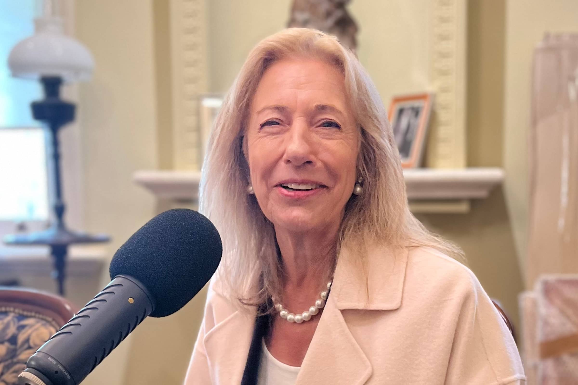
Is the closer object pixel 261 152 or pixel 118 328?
pixel 118 328

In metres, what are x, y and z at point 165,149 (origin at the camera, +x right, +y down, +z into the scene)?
(-0.61, -0.21, 2.56)

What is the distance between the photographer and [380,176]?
3.53 feet

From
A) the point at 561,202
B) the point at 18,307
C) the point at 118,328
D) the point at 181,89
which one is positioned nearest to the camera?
the point at 118,328

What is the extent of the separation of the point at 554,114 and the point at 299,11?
115 centimetres

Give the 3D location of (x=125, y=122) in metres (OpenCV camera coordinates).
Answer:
(-0.81, -0.35, 2.58)

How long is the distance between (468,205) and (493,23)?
794 millimetres

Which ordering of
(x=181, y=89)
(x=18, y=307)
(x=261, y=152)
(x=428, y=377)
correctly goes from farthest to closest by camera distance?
(x=181, y=89) → (x=18, y=307) → (x=261, y=152) → (x=428, y=377)

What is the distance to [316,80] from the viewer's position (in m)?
1.02

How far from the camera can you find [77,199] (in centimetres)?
265

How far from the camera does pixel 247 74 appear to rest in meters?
1.08

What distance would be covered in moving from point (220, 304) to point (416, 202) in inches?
53.6

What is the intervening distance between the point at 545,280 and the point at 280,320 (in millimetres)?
1303

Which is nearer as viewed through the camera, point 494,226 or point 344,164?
point 344,164

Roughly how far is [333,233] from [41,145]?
7.33 feet

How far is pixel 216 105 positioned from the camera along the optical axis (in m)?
2.45

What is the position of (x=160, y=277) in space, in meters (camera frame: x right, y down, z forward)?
(-0.16, 0.11, 0.65)

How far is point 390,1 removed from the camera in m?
2.37

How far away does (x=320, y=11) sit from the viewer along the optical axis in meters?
2.28

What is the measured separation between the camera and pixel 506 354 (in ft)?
2.78

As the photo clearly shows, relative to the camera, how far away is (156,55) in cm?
254

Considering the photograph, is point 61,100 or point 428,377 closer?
point 428,377

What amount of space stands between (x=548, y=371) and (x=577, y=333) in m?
0.17
